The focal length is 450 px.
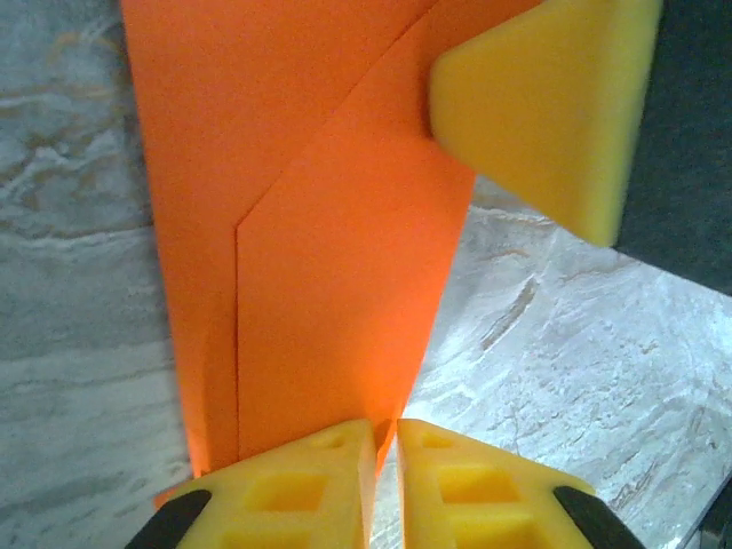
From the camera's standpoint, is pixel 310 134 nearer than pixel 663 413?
Yes

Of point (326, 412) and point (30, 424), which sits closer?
point (30, 424)

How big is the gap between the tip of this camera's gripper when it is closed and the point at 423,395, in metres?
0.01

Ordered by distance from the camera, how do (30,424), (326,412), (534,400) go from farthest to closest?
(534,400) > (326,412) > (30,424)

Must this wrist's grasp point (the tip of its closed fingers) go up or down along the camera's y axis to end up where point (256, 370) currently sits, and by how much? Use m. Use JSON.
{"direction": "up", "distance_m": 0.020}

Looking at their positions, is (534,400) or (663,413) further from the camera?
(663,413)

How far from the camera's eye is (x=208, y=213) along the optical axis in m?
0.06

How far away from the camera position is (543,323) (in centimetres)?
12.4

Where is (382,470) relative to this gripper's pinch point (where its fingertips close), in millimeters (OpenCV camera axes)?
(1, 8, 6)

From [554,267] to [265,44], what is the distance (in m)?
0.09

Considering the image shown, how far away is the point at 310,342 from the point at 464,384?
4.8cm

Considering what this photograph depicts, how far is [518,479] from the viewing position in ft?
0.21

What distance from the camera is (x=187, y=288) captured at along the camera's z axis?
0.212ft

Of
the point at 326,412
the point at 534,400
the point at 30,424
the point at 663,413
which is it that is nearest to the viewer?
the point at 30,424

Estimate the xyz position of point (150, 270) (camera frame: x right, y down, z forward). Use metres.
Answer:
(-0.031, -0.001, 0.063)

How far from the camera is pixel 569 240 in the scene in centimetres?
12.3

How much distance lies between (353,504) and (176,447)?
3.0 cm

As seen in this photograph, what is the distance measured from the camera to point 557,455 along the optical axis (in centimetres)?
14.3

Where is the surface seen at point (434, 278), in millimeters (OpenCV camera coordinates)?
(13, 1, 93)

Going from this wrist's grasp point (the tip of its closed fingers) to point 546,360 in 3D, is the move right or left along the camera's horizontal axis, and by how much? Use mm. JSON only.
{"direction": "right", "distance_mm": 49}

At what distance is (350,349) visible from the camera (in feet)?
0.27

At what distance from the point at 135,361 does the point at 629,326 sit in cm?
15.4

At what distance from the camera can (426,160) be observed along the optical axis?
0.08 m

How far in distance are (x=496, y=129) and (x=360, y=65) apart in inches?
0.96

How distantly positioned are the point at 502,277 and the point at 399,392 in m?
0.04

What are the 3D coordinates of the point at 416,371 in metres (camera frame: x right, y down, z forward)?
(0.010, 0.021, 0.096)

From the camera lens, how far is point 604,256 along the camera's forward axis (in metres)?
0.14
